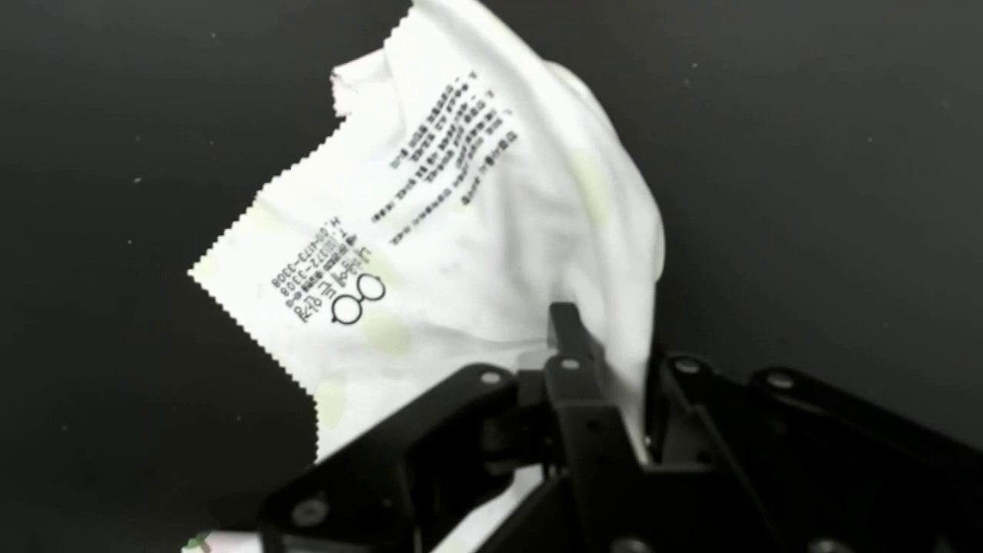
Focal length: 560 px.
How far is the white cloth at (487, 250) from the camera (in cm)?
18.5
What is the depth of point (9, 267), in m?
0.197
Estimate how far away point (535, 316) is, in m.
0.173
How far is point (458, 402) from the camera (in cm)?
11.1
